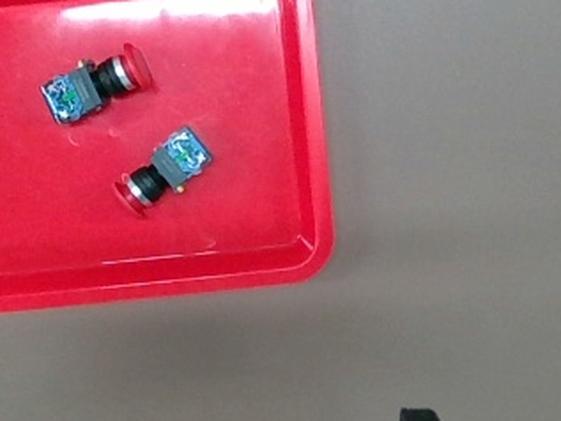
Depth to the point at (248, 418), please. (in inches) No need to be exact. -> 24 inches
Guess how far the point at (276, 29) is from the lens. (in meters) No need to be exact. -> 0.54 meters
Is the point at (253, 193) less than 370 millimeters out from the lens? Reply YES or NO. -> NO
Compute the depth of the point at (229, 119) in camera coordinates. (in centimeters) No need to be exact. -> 55 centimeters
